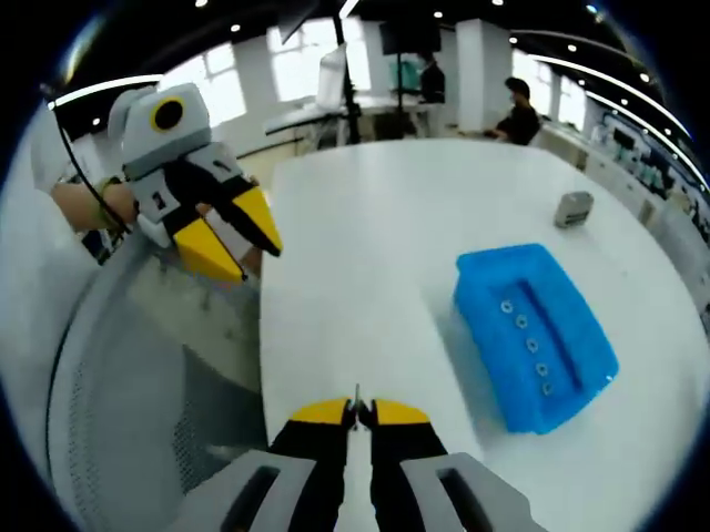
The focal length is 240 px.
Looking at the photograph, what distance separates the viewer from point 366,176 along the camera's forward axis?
1.504ft

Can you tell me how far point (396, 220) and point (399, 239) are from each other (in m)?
0.05

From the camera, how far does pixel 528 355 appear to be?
17.6 cm

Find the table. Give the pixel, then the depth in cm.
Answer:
(366, 222), 34.0 cm

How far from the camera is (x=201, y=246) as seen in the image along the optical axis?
103 millimetres

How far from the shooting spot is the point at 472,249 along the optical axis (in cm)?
28.2

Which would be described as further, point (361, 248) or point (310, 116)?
point (310, 116)

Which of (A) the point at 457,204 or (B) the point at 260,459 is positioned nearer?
(B) the point at 260,459

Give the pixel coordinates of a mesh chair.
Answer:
(134, 378)

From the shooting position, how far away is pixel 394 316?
0.749ft

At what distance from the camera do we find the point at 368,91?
2.94m

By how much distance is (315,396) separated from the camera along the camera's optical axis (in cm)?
18.1

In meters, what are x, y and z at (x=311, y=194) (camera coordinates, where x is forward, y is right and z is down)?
(0.425, -0.092, -0.170)

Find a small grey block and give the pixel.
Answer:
(574, 206)

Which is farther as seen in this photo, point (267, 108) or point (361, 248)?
point (267, 108)

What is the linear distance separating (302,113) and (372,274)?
0.82m

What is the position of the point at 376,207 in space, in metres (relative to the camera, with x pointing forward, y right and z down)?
(0.366, 0.030, -0.121)

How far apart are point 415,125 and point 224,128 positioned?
10.442ft

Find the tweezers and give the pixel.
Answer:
[357, 395]

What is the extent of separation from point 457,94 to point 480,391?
180.93 inches

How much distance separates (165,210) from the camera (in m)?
0.10

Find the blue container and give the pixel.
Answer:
(582, 334)
